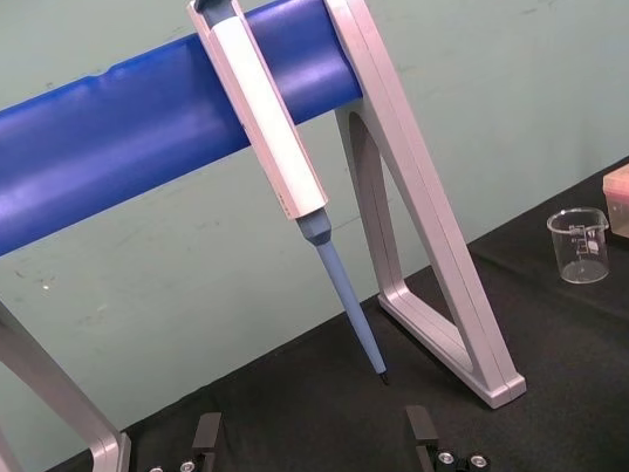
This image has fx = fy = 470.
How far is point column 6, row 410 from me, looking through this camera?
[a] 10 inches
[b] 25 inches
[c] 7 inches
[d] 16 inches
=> b
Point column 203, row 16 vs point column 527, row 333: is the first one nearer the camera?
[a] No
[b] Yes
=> b
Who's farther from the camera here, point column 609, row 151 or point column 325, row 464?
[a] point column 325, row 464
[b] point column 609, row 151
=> b
